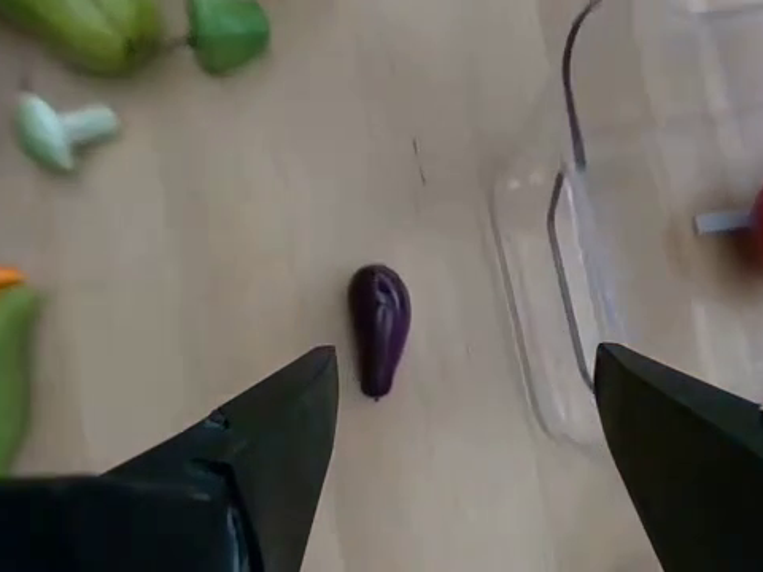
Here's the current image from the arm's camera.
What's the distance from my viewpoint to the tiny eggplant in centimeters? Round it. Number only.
22
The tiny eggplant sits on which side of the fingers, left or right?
left
